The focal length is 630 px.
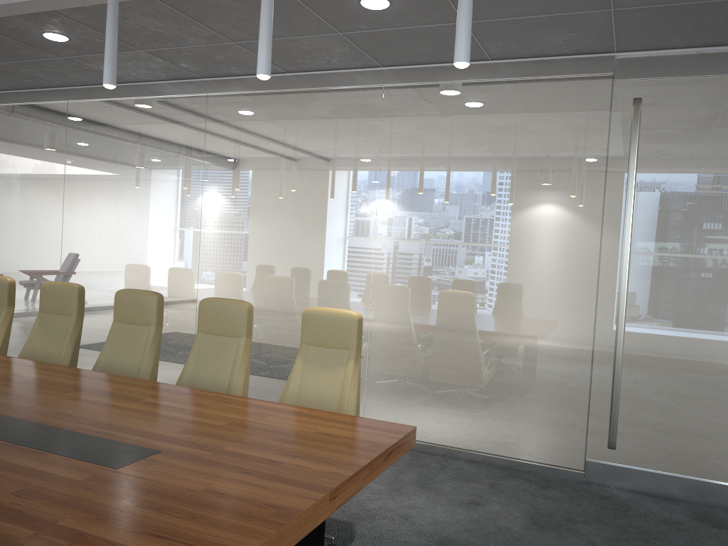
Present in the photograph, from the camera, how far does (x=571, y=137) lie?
5.22 m

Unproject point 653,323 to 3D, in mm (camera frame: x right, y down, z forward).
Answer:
(2308, 405, 5023)

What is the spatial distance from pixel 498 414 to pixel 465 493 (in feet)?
2.96

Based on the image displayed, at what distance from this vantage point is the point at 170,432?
298cm

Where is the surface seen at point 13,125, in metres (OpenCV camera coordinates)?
(-4.33, -1.82, 7.78)

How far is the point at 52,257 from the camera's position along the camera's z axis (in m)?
7.54

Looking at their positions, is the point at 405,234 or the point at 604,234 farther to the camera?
the point at 405,234

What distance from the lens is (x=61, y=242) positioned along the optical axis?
749 cm

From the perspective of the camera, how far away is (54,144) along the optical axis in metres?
7.51

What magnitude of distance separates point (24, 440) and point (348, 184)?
3.87m

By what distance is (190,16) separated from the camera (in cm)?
480

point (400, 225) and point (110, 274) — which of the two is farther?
point (110, 274)

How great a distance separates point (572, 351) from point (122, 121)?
17.6 feet

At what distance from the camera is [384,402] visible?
5.89m

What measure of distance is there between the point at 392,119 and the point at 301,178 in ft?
3.53

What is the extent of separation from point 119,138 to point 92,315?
6.75 feet

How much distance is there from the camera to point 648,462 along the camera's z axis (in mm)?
5047

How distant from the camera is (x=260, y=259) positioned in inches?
252

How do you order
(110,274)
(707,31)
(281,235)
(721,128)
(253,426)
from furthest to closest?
(110,274) → (281,235) → (721,128) → (707,31) → (253,426)

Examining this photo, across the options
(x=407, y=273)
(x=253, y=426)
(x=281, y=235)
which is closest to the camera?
(x=253, y=426)

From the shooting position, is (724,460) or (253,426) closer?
(253,426)

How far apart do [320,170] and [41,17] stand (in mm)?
2625

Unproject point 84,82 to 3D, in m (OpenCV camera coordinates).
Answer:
(-3.13, -2.14, 7.08)
